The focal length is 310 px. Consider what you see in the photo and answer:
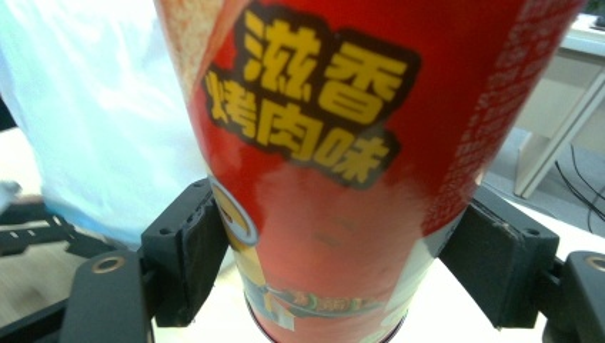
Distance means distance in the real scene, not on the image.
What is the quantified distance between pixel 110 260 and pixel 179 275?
0.014 m

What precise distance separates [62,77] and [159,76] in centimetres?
5.5

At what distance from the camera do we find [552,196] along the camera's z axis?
1.496m

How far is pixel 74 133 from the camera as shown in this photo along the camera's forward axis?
184mm

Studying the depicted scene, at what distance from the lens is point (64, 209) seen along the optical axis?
0.730 feet

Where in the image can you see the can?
[343,143]

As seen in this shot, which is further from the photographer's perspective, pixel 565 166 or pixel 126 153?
pixel 565 166

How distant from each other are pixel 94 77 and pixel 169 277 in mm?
146

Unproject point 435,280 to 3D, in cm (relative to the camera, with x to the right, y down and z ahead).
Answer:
(14.0, 11.4, 32.2)

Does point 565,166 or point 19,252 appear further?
point 565,166

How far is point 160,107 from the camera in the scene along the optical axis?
0.564 ft

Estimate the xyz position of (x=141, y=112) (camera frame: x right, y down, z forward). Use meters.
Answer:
(-0.089, -0.033, 0.172)

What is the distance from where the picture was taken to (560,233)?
402 mm

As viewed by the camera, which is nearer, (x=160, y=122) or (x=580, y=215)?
(x=160, y=122)

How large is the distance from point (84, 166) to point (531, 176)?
1680mm

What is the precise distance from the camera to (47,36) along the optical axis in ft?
0.514

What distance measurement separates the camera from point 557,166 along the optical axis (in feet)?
5.651

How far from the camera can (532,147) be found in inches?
59.19
